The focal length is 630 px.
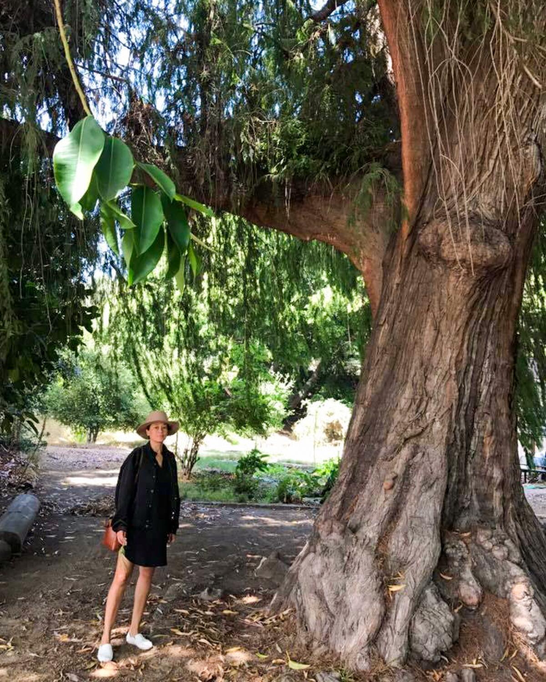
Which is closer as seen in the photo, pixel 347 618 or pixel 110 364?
pixel 347 618

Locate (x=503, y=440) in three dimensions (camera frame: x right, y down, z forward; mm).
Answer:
(1558, 673, 4273)

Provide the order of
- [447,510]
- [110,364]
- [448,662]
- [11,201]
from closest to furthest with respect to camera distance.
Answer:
1. [448,662]
2. [447,510]
3. [11,201]
4. [110,364]

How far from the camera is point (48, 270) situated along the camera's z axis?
509 centimetres

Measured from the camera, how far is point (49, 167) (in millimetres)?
4672

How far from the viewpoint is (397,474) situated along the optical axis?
4.00 m

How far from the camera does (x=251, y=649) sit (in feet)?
12.2

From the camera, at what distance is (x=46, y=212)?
470 centimetres

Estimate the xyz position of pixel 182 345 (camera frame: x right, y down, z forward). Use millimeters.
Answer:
(-972, 46, 6758)

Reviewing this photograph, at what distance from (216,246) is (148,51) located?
196 centimetres

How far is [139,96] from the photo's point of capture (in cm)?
493

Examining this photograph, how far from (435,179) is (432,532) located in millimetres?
2278

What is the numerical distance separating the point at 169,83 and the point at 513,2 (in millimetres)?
2847

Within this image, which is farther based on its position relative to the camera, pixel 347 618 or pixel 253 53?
pixel 253 53

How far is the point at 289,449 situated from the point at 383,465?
18.7 m

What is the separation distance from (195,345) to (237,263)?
981 mm

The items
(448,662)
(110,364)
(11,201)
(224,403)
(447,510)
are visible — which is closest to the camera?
(448,662)

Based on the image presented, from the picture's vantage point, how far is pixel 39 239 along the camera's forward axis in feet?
14.5

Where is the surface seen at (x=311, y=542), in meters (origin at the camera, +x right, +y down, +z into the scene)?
(0.25, 1.31, 4.10)

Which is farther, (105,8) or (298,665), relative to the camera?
(105,8)

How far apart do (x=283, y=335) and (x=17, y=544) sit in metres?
3.38

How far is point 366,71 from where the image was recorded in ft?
17.6

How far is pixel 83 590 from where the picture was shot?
15.6 feet
